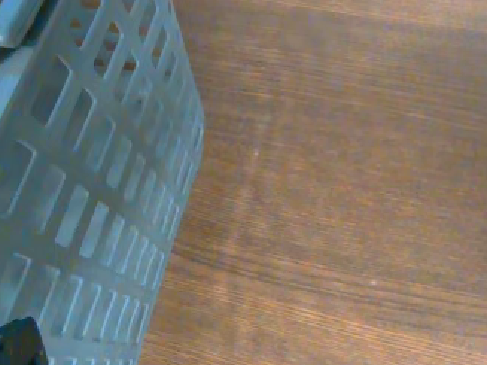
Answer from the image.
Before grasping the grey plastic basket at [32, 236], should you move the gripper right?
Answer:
no
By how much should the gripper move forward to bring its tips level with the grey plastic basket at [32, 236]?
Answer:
8.7 centimeters
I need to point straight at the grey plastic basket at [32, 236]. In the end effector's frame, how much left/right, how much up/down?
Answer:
left 9.9 centimeters, then down 3.4 centimeters
